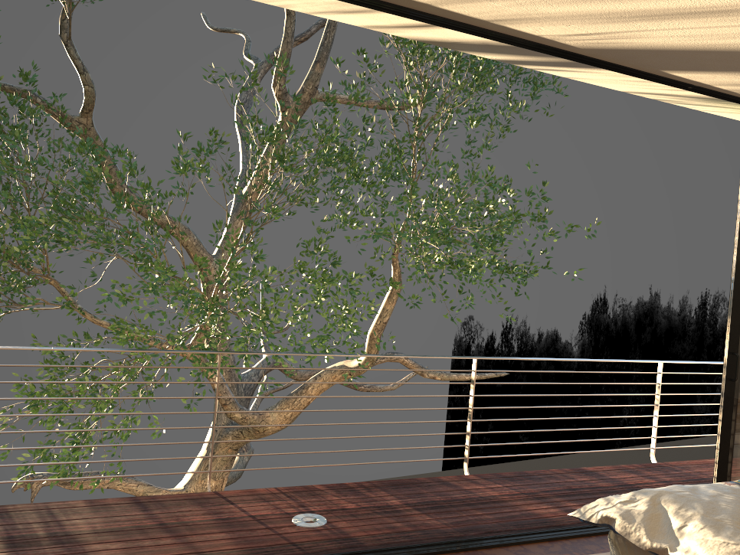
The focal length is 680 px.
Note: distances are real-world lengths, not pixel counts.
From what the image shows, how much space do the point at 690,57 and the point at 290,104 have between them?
350 inches

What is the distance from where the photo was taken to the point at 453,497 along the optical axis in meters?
3.97

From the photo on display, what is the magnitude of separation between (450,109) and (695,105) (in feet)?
11.7

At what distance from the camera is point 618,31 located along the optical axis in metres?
2.75

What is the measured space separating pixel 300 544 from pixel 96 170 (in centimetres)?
410

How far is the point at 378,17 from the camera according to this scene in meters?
3.33

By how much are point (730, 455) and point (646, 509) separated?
6.23ft

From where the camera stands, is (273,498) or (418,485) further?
(418,485)

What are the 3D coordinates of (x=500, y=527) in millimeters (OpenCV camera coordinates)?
(689, 1319, 3561)

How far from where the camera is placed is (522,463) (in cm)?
3086

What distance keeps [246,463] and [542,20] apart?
538 inches

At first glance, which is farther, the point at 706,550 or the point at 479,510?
the point at 479,510

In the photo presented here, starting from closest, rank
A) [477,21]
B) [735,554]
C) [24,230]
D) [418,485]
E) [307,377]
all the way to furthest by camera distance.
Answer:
[735,554] < [477,21] < [418,485] < [24,230] < [307,377]

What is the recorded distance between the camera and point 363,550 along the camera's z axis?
10.4 feet

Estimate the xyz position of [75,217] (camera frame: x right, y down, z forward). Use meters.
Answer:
(-3.04, -0.63, 7.21)

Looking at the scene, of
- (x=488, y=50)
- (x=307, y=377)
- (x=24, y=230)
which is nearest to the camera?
(x=488, y=50)

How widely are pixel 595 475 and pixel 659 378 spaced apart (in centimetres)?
101

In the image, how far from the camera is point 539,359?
4621 millimetres

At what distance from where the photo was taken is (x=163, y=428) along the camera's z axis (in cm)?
376

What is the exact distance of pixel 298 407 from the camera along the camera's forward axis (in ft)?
35.9

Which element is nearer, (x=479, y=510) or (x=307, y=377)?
(x=479, y=510)

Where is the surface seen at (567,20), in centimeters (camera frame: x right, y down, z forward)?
(81, -106, 271)

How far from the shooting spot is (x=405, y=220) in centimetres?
823
